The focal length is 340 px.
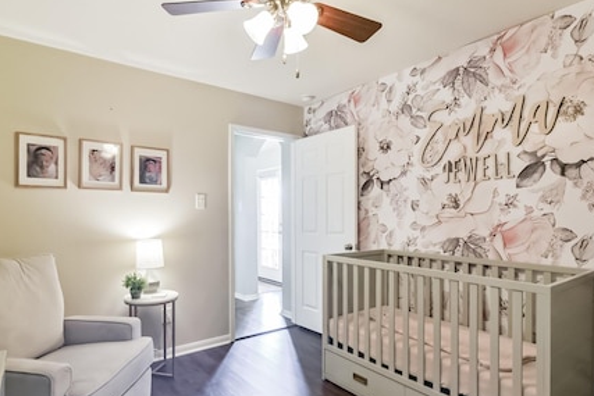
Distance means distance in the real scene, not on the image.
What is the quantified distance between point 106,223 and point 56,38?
1.28m

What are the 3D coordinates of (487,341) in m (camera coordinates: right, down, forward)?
(1.10, 0.85, 2.11)

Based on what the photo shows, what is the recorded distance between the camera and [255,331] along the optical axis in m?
3.37

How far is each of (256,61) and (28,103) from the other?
159cm

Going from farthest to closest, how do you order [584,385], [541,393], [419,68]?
[419,68]
[584,385]
[541,393]

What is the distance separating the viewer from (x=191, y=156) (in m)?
2.90

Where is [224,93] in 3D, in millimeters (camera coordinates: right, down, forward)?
(-688, -946, 3119)

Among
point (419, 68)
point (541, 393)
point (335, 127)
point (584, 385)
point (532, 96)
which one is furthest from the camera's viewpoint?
point (335, 127)

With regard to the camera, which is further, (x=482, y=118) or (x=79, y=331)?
(x=482, y=118)

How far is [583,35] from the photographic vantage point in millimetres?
2105

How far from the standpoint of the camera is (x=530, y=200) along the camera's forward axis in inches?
89.1

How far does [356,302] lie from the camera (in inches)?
91.1

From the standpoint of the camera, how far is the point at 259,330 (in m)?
3.42

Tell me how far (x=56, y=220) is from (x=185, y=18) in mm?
1590

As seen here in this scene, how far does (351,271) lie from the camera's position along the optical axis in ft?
8.27

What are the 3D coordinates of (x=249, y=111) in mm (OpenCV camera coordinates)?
(-484, -820, 3296)

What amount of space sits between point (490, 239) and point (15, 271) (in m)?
2.90

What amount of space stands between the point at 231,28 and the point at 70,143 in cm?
138

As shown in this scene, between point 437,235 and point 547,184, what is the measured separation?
75cm

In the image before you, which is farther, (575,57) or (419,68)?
(419,68)

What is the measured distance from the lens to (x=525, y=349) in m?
1.99

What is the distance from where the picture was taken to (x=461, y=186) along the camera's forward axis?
2.57m

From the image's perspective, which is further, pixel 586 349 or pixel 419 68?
pixel 419 68
